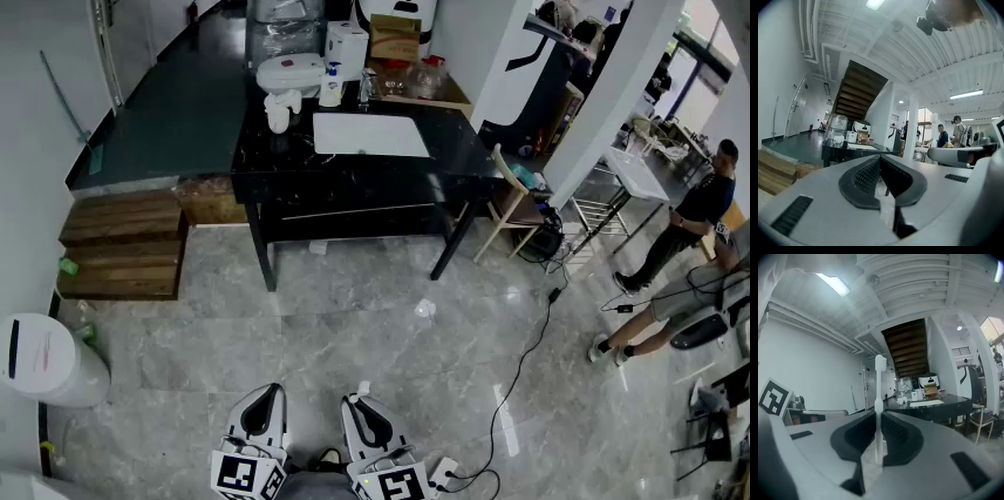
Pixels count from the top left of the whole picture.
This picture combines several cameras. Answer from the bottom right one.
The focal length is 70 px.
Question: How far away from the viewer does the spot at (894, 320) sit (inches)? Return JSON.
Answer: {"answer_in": 57.1}

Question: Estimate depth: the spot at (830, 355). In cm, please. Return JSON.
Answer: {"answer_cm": 176.3}

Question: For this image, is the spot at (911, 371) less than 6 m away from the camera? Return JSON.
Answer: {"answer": true}

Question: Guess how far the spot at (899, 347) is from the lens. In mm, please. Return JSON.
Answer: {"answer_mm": 2256}

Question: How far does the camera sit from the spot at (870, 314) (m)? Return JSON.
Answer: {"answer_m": 1.448}

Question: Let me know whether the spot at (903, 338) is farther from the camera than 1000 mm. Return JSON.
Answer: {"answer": true}

